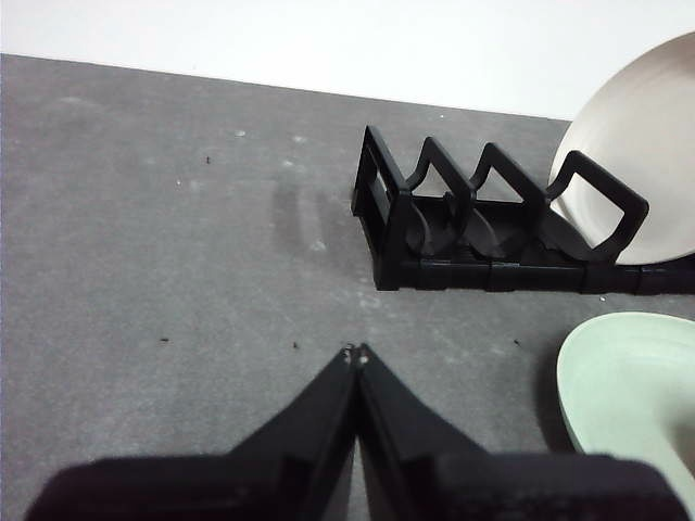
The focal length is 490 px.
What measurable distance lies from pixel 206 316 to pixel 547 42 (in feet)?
2.218

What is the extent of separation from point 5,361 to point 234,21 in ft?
1.800

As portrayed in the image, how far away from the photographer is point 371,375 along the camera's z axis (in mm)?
109

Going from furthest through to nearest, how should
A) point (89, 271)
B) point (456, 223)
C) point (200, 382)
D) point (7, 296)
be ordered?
1. point (456, 223)
2. point (89, 271)
3. point (7, 296)
4. point (200, 382)

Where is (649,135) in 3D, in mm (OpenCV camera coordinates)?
(252, -108, 425)

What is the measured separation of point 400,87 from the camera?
0.745 metres

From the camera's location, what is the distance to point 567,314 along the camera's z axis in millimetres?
362

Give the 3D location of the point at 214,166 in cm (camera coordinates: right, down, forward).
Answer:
(-13.3, -8.9, 46.5)

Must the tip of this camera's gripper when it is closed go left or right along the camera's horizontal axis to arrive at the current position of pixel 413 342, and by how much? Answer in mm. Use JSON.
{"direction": "right", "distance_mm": 36}

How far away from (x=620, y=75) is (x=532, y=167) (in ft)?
0.548

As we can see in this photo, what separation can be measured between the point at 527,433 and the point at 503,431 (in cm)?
1.3

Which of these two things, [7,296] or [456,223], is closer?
[7,296]

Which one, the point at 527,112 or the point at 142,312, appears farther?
the point at 527,112

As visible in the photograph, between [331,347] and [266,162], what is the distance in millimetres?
260

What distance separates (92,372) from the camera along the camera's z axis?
0.835 ft

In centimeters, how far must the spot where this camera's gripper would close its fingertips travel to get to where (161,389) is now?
16.0

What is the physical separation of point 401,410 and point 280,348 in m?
0.203

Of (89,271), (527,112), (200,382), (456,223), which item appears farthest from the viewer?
(527,112)

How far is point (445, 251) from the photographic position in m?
0.361

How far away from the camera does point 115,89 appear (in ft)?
1.932

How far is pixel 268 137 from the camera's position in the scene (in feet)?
1.796

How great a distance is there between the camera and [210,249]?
35.7 centimetres

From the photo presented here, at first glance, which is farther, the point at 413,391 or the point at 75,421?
the point at 413,391

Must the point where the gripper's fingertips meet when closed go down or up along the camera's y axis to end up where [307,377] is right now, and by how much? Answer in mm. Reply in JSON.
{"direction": "down", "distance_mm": 38}

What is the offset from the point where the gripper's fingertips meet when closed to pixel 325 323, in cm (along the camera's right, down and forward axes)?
(-1.9, 1.3, 17.9)

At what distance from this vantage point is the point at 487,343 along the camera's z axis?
1.051 ft

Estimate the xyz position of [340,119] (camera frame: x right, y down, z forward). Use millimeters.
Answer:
(-19, -181, 631)
